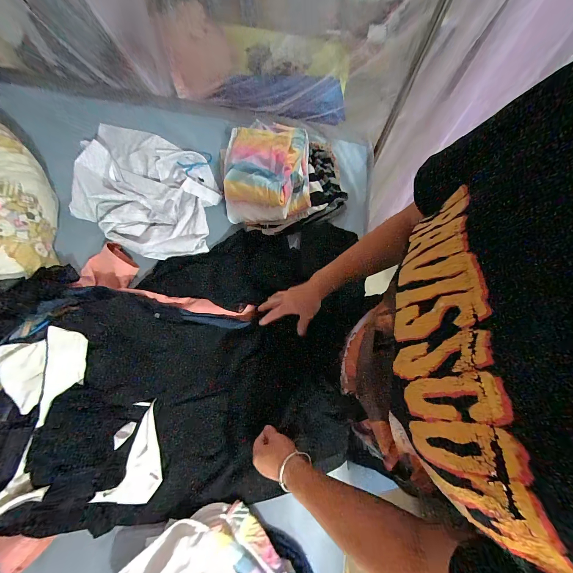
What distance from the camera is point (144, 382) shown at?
58.6 centimetres

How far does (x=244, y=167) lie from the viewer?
2.235 feet

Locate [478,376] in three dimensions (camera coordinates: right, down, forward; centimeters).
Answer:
(11.2, 5.2, 15.6)

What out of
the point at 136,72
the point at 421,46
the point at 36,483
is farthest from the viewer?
the point at 136,72

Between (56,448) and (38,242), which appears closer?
(56,448)

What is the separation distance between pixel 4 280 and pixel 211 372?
0.462 metres

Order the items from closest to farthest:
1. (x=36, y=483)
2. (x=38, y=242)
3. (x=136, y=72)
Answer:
1. (x=36, y=483)
2. (x=38, y=242)
3. (x=136, y=72)

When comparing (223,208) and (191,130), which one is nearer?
(223,208)

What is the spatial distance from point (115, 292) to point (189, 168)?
1.391ft

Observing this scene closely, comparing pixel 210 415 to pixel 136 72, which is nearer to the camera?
pixel 210 415

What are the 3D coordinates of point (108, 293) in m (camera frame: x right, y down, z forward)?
(-0.412, 0.016, 0.618)

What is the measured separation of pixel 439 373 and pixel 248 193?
24.48 inches

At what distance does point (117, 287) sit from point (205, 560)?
1.872ft

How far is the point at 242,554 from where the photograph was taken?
47.1 cm

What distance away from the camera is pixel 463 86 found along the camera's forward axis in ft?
1.426

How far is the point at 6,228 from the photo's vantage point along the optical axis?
575 mm

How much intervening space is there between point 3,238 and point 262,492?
0.759 metres

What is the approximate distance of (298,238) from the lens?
0.743 metres

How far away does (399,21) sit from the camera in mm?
685

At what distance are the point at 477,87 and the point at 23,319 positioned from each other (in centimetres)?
93.6

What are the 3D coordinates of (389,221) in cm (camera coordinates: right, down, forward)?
(17.0, -10.8, 44.2)

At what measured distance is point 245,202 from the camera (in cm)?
69.5

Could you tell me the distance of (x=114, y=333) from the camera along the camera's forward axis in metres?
0.597
